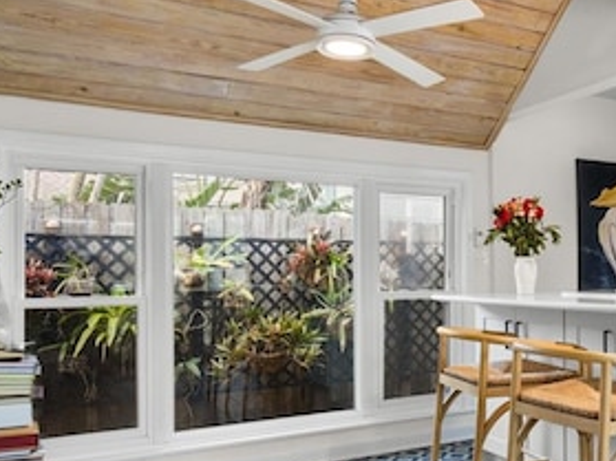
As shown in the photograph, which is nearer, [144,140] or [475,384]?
[475,384]

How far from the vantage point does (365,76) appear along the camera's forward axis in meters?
3.96

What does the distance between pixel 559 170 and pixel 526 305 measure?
2.30m

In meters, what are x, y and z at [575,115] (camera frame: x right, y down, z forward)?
(1.97, -0.85, 4.78)

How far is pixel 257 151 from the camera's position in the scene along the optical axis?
415 cm

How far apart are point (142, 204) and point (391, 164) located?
1.53m

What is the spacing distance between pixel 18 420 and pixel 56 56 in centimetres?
172

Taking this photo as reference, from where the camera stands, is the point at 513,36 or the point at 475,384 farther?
the point at 513,36

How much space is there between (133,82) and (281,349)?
173 centimetres

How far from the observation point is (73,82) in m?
3.77

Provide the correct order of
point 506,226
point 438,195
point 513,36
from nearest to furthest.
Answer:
point 506,226
point 513,36
point 438,195

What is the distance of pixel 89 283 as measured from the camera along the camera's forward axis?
394 centimetres

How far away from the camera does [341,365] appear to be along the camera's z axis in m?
4.41

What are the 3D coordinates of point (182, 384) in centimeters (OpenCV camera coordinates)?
(-70, 91, 410)

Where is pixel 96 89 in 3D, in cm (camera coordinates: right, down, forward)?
(-104, -70, 382)

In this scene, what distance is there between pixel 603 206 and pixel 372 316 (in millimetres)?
1930

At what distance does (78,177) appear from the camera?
13.0ft

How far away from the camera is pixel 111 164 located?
13.0 ft

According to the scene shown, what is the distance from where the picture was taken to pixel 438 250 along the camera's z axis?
183 inches

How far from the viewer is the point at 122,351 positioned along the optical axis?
13.0 ft

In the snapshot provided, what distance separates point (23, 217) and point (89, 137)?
0.52m

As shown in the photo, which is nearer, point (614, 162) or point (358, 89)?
point (358, 89)

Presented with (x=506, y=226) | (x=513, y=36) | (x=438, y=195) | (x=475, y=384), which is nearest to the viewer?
(x=475, y=384)
